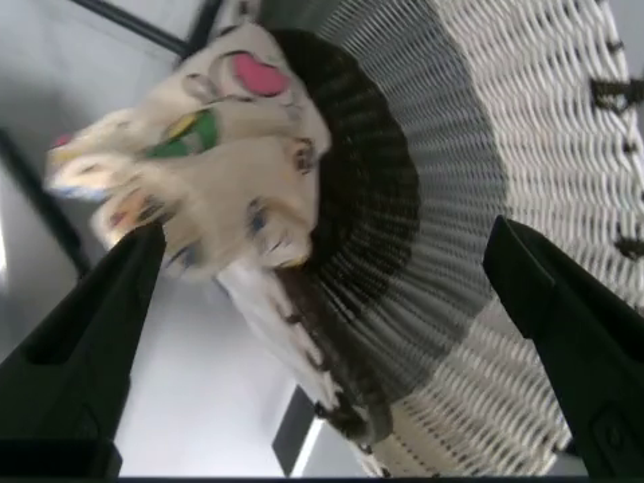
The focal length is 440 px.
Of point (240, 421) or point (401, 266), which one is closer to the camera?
point (401, 266)

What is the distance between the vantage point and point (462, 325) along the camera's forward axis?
513 millimetres

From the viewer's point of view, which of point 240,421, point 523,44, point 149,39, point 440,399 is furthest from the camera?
point 240,421

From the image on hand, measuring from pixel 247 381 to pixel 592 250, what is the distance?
22.04 inches

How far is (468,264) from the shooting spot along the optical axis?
53.9 cm

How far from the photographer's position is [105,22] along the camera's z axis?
0.56 m

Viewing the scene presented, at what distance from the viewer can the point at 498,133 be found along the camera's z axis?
0.45m

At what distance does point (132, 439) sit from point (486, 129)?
0.70m

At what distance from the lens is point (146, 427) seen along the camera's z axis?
70.8 centimetres

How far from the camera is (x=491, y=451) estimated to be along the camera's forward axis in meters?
0.42

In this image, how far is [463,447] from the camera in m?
0.43

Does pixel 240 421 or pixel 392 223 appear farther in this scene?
pixel 240 421

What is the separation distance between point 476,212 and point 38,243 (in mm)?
462

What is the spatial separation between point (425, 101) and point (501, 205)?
143 millimetres

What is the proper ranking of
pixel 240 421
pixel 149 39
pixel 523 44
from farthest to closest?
pixel 240 421 → pixel 149 39 → pixel 523 44

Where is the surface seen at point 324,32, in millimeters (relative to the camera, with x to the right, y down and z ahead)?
(2, -239, 500)

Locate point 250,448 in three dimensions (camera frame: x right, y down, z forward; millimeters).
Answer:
(-130, 374, 781)

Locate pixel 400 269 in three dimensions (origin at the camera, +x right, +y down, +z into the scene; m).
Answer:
(0.109, 0.038, 0.625)

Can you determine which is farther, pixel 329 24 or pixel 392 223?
pixel 392 223

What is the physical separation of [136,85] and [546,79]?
1.664ft

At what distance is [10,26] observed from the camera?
526 mm

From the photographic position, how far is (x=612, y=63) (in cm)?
31.9

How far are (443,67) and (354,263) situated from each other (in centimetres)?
29.9
